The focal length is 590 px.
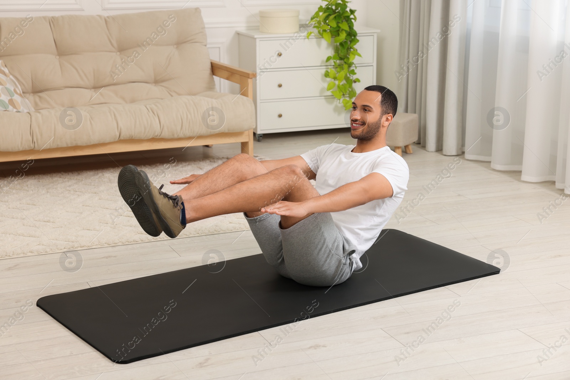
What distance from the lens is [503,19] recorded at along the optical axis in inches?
139

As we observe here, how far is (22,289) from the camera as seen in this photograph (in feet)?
6.90

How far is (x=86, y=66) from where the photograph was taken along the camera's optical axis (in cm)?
391

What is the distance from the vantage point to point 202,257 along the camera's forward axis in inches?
94.8

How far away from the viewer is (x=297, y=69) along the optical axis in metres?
4.45

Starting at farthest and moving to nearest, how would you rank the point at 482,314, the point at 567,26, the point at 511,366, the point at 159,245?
1. the point at 567,26
2. the point at 159,245
3. the point at 482,314
4. the point at 511,366

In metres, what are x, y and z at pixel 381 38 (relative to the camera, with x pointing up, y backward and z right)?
(1.26, -4.93, 0.80)

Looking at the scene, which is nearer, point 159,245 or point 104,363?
point 104,363

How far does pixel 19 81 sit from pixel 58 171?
2.12 ft

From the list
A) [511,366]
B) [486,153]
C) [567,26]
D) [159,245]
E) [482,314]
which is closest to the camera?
[511,366]

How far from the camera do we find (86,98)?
152 inches

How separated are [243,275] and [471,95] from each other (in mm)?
2420

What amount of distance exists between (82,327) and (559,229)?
2077 millimetres

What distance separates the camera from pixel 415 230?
8.89 ft

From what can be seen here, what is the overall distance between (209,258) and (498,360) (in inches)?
47.0

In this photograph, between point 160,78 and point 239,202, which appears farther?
point 160,78

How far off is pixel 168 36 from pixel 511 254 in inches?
110

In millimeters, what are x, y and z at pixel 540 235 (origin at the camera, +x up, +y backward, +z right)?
(-203, -2611, 1127)

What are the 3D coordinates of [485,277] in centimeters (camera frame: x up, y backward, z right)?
(-32, -219, 74)

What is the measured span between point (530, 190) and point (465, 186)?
1.13 ft

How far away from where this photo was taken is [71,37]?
3900mm

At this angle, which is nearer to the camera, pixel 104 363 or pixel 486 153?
pixel 104 363

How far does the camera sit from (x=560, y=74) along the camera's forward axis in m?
3.26
